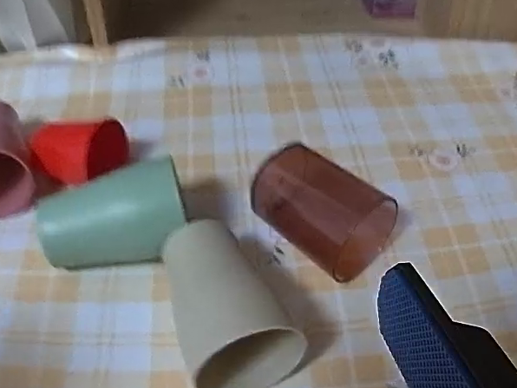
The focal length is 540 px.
the red cup at (71, 152) distance from the green cup at (120, 219) ... 9 centimetres
required jaw opening for the green cup at (120, 219) ... 6 centimetres
larger camera distance the green cup at (120, 219) or the red cup at (71, 152) ... the red cup
estimated width of the beige cup at (216, 285) ... 6 centimetres
